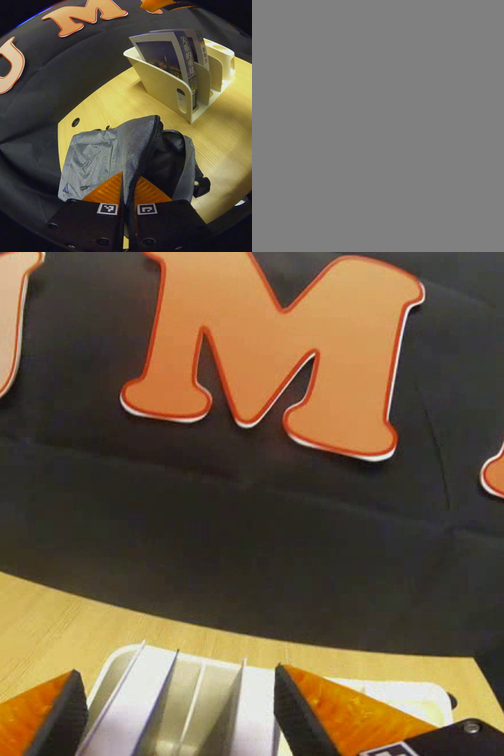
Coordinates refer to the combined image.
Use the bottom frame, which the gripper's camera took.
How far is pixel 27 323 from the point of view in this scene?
42.6 cm

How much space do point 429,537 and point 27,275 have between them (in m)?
0.773

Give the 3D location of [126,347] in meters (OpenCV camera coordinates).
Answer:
(-0.159, -0.247, 0.445)

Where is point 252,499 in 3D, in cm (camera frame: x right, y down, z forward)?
(0.1, -0.6, 52.5)

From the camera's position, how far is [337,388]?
0.442 meters

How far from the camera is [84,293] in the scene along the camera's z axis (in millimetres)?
413

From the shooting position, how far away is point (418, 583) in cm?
56.1

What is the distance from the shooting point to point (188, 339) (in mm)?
431

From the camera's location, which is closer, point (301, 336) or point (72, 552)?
point (301, 336)

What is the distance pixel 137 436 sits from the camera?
500 millimetres

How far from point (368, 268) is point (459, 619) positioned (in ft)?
2.143

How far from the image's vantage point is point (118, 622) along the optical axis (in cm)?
58.8

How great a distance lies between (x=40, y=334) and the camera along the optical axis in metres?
0.435

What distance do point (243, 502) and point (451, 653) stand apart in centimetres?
56.4

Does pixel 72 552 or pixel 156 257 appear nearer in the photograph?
pixel 156 257

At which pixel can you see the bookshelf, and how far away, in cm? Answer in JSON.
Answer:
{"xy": [406, 694], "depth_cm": 30.5}

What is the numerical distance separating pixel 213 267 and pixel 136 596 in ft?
2.014
